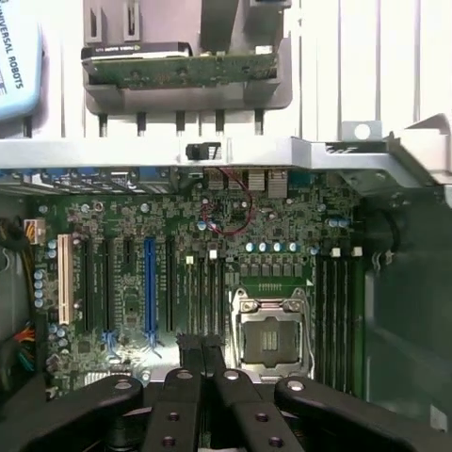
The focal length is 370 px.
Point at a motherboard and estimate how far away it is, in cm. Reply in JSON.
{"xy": [247, 258], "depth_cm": 36.2}
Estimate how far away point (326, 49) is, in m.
0.38
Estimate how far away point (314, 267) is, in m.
0.36
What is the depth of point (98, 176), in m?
0.26
